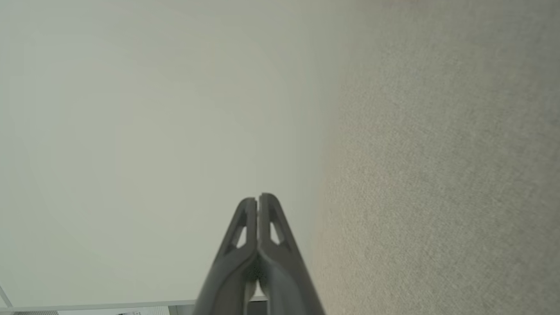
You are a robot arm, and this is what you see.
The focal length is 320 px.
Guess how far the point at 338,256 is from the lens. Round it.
37 centimetres
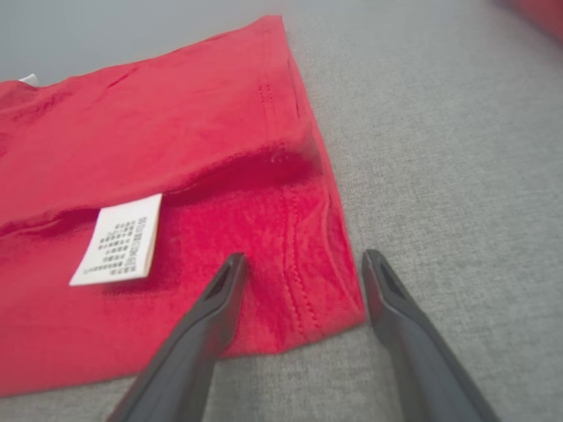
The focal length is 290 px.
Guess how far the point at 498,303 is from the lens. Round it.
8 centimetres
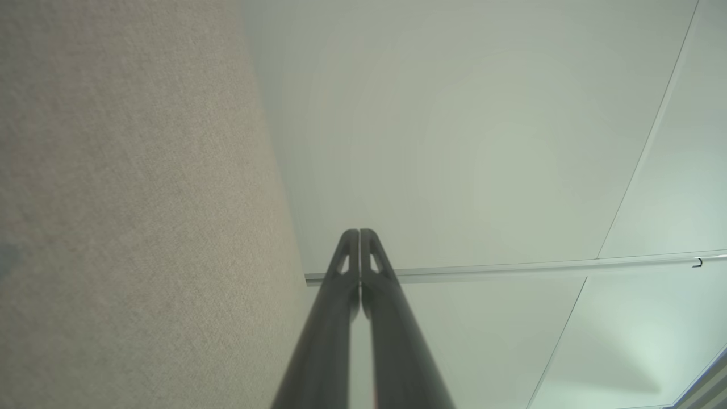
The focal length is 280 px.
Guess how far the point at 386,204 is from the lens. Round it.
81 centimetres
